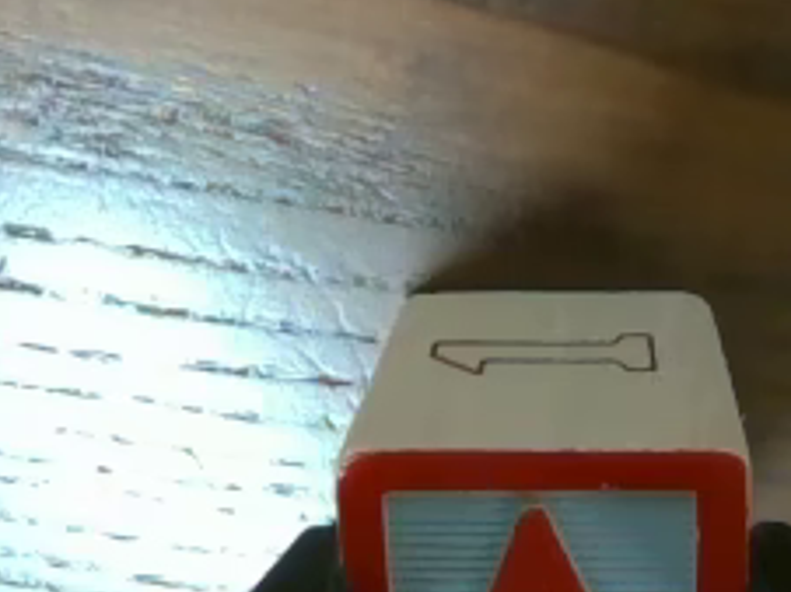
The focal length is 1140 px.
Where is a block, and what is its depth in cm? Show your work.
Position in the image: (547, 471)
Edges: (344, 541), (743, 541)
Size in pixels = 743 - 344 = 399 px
True size ≈ 2.9 cm
Distance from the camera = focal length · true size / size in pixels = 1140 · 2.9 / 399 = 8.3 cm
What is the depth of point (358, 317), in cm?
11.0
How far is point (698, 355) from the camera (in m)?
0.10
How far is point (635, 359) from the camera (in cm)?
9.4
